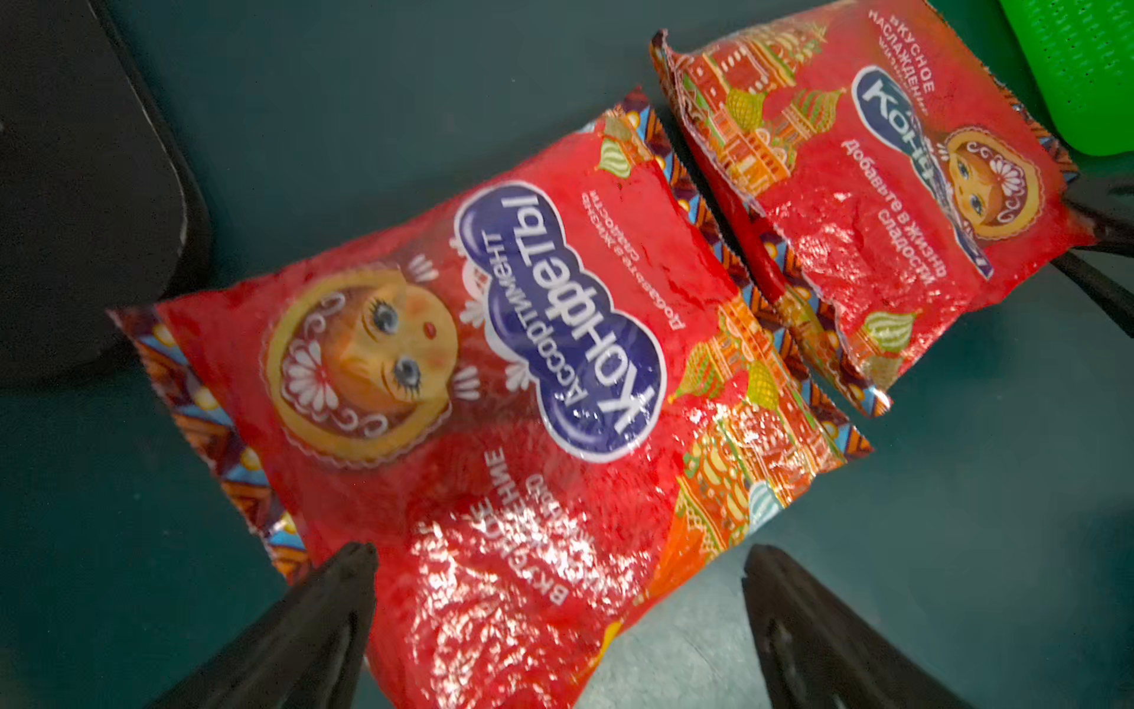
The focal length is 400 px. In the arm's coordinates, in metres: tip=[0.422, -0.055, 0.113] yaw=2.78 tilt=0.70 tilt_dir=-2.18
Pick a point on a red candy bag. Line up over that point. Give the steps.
Red candy bag: at (505, 392)
Going straight down, the gripper lands at: (534, 523)
Offset right in the picture ≈ -0.012 m
Offset up in the picture ≈ 0.045 m
Picture right, in the arm's axes = (cos(yaw), sin(yaw)) = (cos(2.78), sin(2.78)) = (-0.935, 0.354)
Picture up, in the arm's axes = (-sin(yaw), cos(yaw)) = (-0.354, -0.935)
Move = offset right × picture right + offset up × picture up = -0.012 × (-0.935, 0.354) + 0.045 × (-0.354, -0.935) = (-0.005, -0.046) m
Target = tip + move = (0.422, -0.055) + (-0.005, -0.046) = (0.417, -0.101) m
Length of the move = √((-0.005)² + (-0.046)²) = 0.046 m
Lined up to begin with (within 0.02 m)? 0.046 ≥ 0.02, so no
